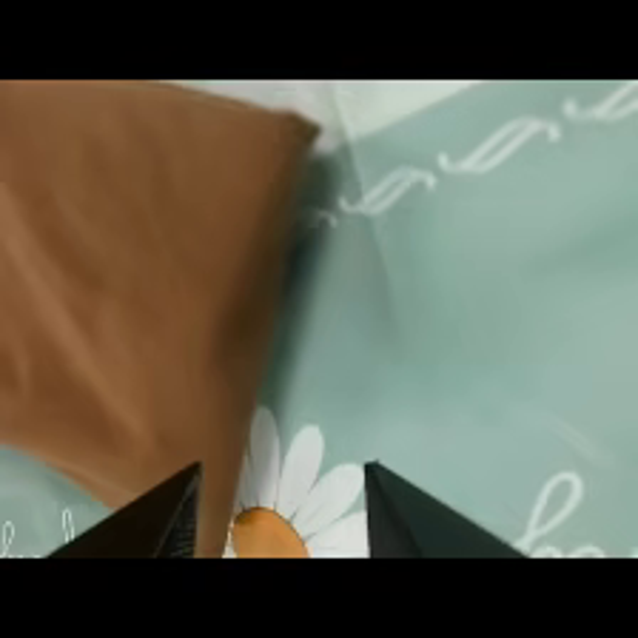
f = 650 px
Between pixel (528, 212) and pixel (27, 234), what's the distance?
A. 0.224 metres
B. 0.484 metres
A. 0.224 metres
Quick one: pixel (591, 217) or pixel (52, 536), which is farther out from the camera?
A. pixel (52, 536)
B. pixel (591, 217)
A. pixel (52, 536)
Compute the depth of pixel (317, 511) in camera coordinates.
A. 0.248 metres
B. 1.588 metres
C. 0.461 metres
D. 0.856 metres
A. 0.248 metres
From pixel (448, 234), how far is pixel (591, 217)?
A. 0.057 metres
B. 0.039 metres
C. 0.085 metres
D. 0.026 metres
B. 0.039 metres
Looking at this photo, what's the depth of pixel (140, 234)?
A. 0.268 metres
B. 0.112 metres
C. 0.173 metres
A. 0.268 metres
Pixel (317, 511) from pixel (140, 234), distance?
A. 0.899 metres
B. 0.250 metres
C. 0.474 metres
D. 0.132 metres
D. 0.132 metres
